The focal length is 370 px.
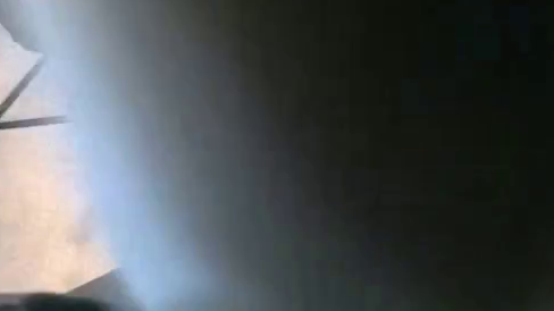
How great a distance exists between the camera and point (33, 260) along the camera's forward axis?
142.3 cm

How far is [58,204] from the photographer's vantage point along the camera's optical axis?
1590 mm

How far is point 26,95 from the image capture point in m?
2.186

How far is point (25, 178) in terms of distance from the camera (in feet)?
5.658

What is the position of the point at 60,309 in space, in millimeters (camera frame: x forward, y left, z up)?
(40, 22, -16)

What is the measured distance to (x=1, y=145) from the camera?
6.264 feet

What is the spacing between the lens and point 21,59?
2.459m

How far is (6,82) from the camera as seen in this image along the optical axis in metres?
2.285

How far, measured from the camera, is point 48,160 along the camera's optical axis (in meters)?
1.786

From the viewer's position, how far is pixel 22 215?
1582mm

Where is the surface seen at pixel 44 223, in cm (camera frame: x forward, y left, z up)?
(153.5, 91.5, -26.8)
